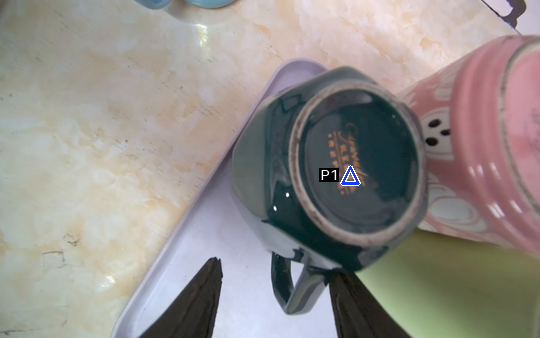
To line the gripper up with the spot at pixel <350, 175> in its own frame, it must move 2 inches up.
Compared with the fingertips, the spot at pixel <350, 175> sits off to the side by 1 inch right.
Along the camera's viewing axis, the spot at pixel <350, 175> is 2 inches out.
